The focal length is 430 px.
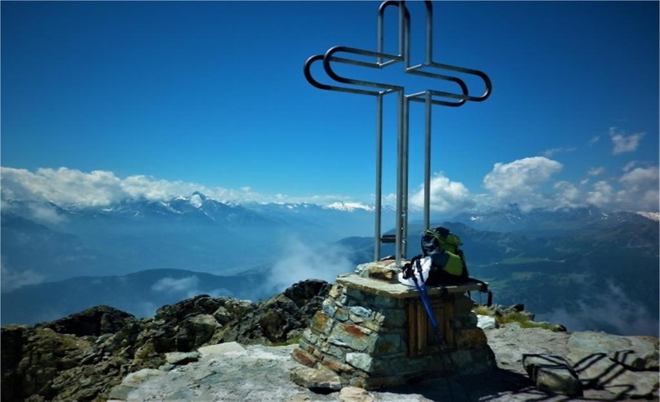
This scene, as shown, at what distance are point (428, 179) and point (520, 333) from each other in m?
6.42

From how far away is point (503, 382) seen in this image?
316 inches

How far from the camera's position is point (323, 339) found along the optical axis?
862cm

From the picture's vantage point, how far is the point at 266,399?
7.39 m

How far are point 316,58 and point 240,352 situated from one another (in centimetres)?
731

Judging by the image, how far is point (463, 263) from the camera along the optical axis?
8.51 metres

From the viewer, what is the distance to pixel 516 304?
20.6 meters

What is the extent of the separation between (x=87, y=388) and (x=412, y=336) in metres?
10.1

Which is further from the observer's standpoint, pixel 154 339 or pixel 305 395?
pixel 154 339

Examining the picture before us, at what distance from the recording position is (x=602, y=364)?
862 cm

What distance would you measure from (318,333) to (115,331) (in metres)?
22.2

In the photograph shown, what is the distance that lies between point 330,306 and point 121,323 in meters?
23.2

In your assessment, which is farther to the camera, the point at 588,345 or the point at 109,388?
the point at 109,388

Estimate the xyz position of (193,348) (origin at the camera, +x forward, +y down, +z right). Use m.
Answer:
(16.72, 5.77, -5.35)

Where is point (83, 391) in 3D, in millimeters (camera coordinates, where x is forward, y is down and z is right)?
(12000, 5334, -6917)

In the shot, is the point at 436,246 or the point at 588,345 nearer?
the point at 436,246

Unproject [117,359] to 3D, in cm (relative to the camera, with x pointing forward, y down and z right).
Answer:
(1430, 530, -710)

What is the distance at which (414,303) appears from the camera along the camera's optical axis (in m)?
7.83

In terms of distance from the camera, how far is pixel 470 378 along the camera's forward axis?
26.7 feet

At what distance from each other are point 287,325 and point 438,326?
33.8 feet

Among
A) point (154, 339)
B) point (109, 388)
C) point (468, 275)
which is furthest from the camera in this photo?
point (154, 339)

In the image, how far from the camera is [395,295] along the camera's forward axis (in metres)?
7.51

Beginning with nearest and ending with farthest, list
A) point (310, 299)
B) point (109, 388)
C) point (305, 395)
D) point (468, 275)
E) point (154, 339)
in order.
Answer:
point (305, 395), point (468, 275), point (109, 388), point (154, 339), point (310, 299)
